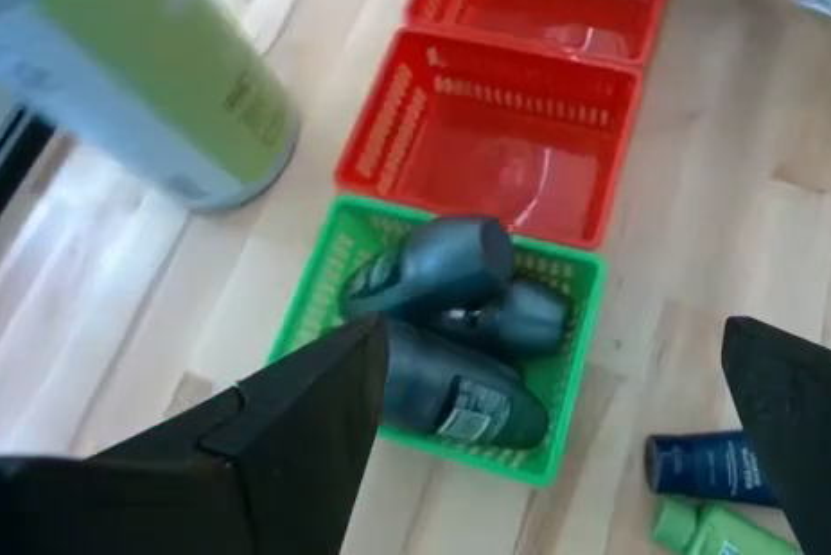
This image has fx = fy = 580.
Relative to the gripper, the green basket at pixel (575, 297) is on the right.
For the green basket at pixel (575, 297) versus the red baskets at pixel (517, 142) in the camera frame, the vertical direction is down.
